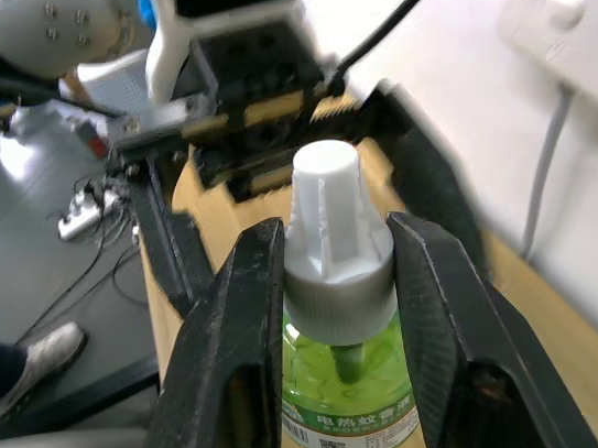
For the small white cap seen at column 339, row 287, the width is 0.9 inches.
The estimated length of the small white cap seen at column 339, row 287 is 1.8 inches.
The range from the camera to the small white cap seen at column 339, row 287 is 3.4 inches.
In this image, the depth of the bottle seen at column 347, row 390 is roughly 4.1 inches.
